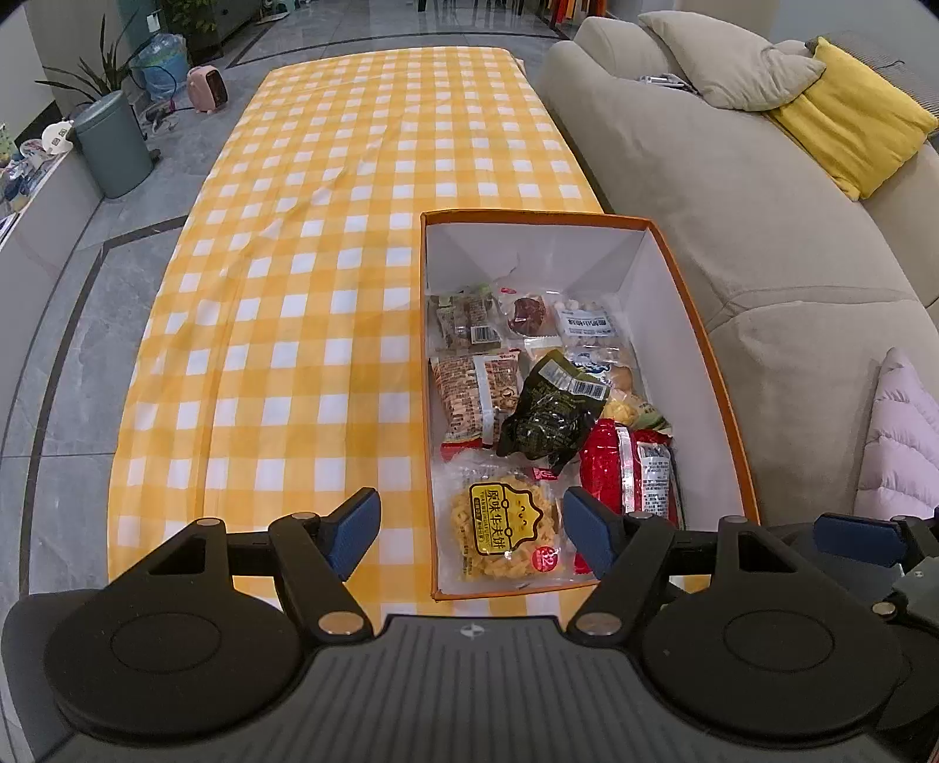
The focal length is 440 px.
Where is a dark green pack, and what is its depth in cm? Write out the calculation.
Position in the image: (551, 411)
Endpoints: (531, 460), (578, 366)
Apparent size = √((578 - 531)² + (460 - 366)²) = 105 px
Real size ≈ 8.6 cm
Depth = focal length × real size / apparent size = 440 × 8.6 / 105 = 36.0 cm
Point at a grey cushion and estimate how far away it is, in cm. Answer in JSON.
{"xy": [727, 64], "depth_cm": 70.6}
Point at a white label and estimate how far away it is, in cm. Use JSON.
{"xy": [587, 323], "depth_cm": 39.4}
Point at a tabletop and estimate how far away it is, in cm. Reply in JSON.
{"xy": [328, 247], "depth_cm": 46.9}
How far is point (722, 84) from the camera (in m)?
0.719
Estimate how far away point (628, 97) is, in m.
0.756
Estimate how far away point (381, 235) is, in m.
0.479
